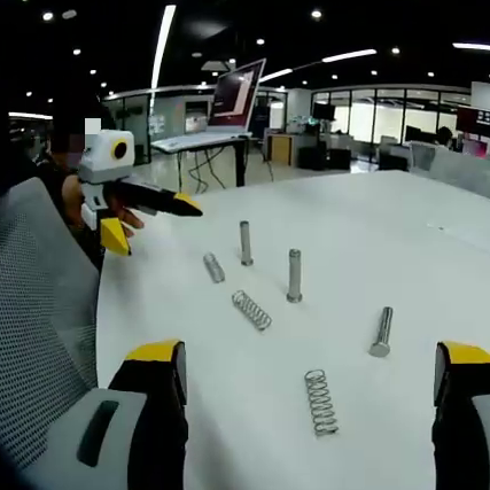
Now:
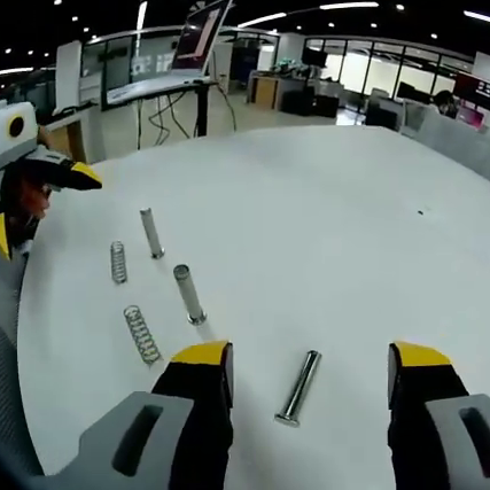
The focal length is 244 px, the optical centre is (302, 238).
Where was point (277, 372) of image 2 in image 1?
[364, 325]
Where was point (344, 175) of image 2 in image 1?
[376, 208]
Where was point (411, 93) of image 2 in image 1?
[418, 135]
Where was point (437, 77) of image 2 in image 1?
[440, 115]
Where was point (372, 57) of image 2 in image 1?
[377, 105]
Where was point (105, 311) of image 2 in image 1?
[208, 301]
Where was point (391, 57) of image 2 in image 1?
[395, 102]
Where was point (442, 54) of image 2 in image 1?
[441, 91]
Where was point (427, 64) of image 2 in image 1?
[428, 104]
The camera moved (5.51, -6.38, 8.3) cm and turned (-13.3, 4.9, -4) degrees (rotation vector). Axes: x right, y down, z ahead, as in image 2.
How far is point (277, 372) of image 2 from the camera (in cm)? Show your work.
Match in image 1: (364, 325)
Lens distortion: too large to triangulate
Estimated depth ≈ 15.8 cm
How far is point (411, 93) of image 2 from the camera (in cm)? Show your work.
Match in image 1: (418, 135)
Lens distortion: too large to triangulate
Estimated depth ≈ 338.1 cm
